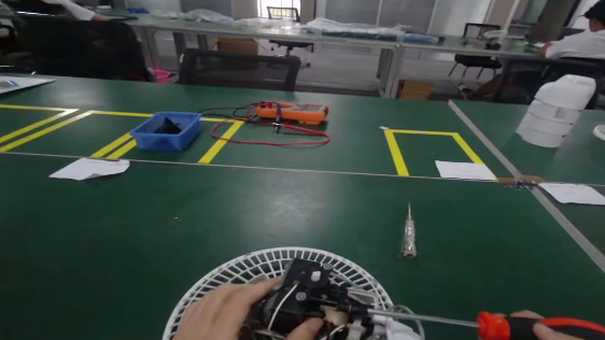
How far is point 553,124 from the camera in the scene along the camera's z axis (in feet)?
2.43

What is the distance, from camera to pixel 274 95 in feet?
4.03

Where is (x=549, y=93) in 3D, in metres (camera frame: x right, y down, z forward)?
(0.589, -0.242, 0.733)

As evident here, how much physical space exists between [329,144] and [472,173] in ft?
1.04

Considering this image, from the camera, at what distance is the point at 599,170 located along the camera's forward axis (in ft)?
2.25

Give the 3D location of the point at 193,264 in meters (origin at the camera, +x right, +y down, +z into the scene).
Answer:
(-0.129, 0.151, 0.444)

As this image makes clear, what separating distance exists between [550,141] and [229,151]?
0.75 meters

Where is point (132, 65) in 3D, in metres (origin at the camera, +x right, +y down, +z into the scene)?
(-0.892, -0.751, 1.868)

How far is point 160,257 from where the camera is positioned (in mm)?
461

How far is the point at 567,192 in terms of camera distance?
1.937ft

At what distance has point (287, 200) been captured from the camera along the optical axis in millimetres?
558

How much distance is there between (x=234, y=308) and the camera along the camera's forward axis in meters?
0.26

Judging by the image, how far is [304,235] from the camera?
1.574 ft

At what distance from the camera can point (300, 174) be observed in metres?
0.63
